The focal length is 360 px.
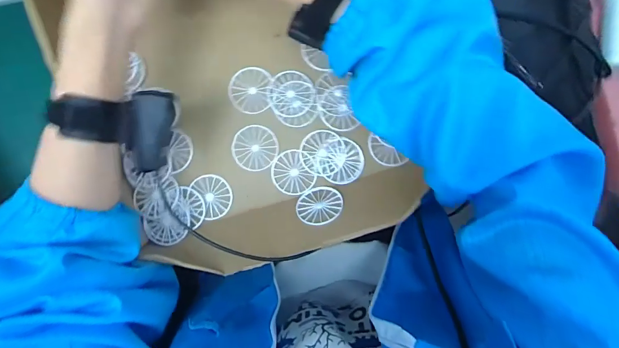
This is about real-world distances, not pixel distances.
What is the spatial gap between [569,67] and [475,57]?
0.15 metres

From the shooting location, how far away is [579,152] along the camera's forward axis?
0.900ft

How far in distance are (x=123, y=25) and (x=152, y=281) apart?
0.23m

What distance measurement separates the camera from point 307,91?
15.97 inches

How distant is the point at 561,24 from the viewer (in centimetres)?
34.8

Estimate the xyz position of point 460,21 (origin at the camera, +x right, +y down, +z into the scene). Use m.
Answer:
(0.113, -0.114, 0.272)

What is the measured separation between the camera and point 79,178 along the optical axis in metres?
0.30

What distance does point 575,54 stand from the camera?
349 millimetres

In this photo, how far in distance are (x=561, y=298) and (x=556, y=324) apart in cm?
1.6

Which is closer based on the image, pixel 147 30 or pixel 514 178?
pixel 514 178

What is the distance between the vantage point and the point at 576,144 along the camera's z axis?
27.6cm

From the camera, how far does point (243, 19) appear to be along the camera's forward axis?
1.420 ft

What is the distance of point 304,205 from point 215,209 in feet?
0.34

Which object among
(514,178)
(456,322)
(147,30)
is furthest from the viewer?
(147,30)

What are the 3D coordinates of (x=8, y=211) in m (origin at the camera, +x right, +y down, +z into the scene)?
(-0.237, 0.029, 0.285)

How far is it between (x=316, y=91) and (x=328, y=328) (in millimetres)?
244

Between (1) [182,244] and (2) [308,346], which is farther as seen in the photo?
(1) [182,244]

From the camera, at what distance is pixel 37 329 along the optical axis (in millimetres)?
255

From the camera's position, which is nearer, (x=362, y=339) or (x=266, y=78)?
(x=362, y=339)

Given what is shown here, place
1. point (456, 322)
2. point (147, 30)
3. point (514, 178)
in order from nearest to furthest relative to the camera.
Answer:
point (514, 178) < point (456, 322) < point (147, 30)

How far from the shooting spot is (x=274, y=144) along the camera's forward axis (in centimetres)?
41.0

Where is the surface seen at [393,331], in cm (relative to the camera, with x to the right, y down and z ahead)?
(6.2, 11.7, 26.9)

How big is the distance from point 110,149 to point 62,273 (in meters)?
0.11
